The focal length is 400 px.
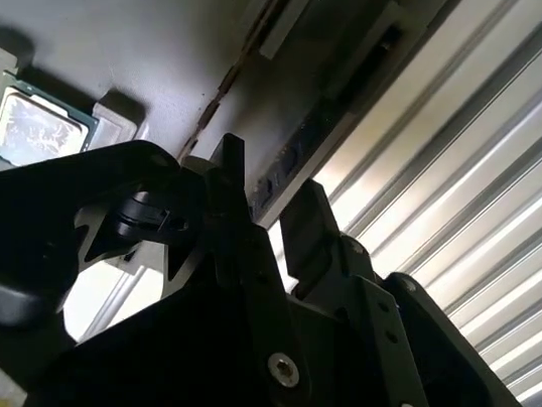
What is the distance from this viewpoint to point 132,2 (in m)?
0.135

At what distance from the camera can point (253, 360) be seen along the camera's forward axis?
62mm

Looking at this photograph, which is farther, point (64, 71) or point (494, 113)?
point (494, 113)

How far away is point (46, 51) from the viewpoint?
0.467 ft

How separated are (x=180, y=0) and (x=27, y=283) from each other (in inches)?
4.40

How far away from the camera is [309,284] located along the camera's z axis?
0.118m

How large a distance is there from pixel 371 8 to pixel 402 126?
52 millimetres

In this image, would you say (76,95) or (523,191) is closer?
(76,95)

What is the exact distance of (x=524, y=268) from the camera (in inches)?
8.47

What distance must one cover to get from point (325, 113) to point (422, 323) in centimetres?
8.0

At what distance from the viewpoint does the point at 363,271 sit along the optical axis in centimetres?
11.1

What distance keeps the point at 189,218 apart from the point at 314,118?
0.242 feet

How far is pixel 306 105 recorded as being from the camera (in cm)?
15.7

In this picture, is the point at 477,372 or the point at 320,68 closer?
the point at 477,372

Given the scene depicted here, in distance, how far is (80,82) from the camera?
5.85 inches

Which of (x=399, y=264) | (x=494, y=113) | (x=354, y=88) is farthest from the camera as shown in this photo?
(x=399, y=264)

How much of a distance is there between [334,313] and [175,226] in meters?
0.046

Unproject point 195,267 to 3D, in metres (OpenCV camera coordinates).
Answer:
(-0.018, 0.015, 0.096)

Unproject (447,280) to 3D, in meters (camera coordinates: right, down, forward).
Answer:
(0.094, 0.041, 0.218)

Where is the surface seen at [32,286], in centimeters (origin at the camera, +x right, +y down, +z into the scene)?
(-3.8, 1.3, 6.1)

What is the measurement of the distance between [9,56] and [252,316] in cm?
13.1

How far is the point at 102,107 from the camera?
0.478 ft

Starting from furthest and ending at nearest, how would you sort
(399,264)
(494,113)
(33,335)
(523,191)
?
1. (399,264)
2. (523,191)
3. (494,113)
4. (33,335)
